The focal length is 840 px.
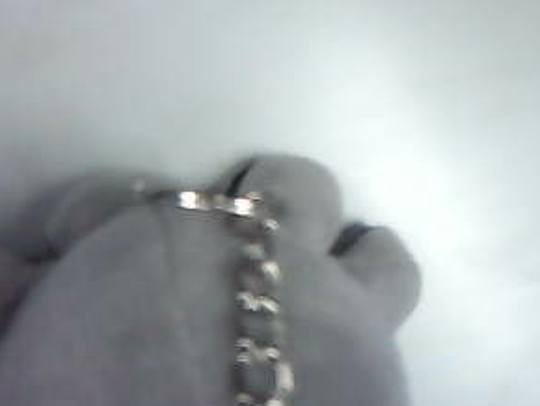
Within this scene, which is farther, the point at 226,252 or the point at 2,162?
the point at 2,162

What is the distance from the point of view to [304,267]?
114mm

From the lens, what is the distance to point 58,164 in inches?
5.88

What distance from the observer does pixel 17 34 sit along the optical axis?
0.14 meters

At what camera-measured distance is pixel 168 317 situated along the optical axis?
104 millimetres

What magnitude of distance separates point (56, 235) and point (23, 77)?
0.03 m

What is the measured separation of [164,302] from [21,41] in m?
0.06

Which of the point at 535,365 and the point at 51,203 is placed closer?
the point at 51,203

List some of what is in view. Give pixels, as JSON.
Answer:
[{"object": "chain", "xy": [254, 339]}]

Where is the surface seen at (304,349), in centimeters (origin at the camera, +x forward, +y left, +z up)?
(10.6, -0.4, -1.8)

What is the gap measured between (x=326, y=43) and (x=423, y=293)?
0.176 feet

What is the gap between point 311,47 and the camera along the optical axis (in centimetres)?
15.7

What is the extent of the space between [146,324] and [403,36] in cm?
8.4

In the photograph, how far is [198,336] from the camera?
103mm

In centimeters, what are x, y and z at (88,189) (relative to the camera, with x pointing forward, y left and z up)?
(14.7, 3.0, 0.2)

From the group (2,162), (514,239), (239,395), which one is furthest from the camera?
(514,239)

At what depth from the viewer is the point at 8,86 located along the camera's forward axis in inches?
5.74

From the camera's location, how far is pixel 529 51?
16.9 cm
